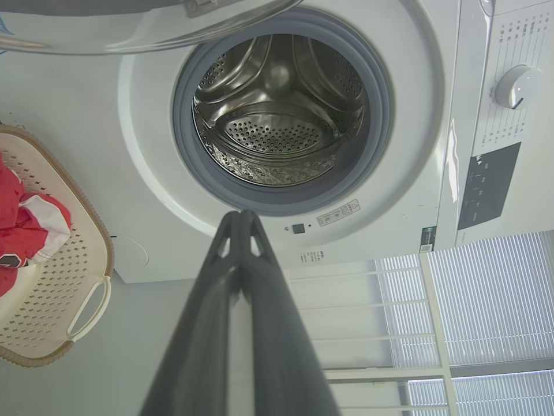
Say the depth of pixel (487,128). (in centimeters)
Around 44.4 centimeters.

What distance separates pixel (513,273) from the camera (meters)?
1.799 meters.

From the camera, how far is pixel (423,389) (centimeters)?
Depth: 179.5 centimeters.

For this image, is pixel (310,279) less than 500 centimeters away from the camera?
Yes.

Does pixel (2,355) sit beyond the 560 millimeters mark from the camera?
No.

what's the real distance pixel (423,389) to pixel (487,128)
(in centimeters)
roughly 190.6 centimeters

